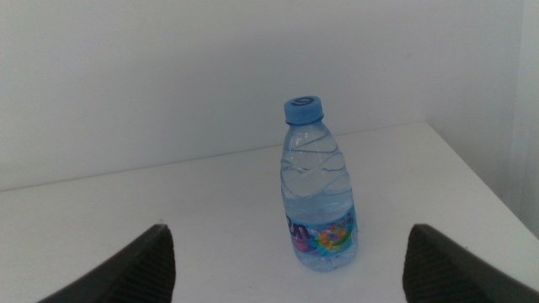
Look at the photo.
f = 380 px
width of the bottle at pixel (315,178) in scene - 62 millimetres
